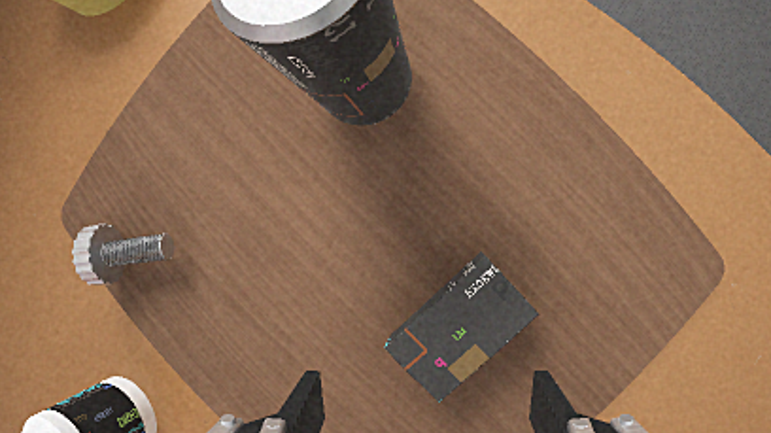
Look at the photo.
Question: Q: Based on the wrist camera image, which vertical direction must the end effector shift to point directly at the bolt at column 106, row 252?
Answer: up

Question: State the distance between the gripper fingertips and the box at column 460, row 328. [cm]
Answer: 6

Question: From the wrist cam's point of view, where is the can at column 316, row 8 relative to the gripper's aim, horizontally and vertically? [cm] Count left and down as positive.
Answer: (3, -13)

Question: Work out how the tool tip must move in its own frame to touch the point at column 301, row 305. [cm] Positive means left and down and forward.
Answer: (7, -1, 9)

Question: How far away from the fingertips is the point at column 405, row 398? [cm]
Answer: 9

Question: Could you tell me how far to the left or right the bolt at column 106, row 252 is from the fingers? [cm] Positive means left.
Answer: 19

